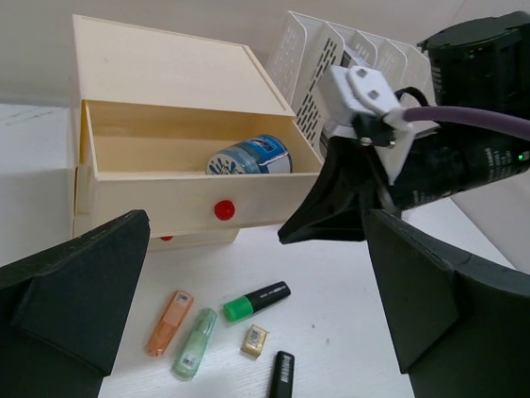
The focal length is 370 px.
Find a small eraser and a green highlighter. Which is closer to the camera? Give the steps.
Small eraser: at (254, 339), depth ≈ 45.7 cm
Green highlighter: at (187, 362), depth ≈ 40.8 cm
Compare the depths: 40.8 < 45.7
Closer: green highlighter
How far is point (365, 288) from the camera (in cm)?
60.6
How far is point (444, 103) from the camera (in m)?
0.259
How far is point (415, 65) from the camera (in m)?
0.776
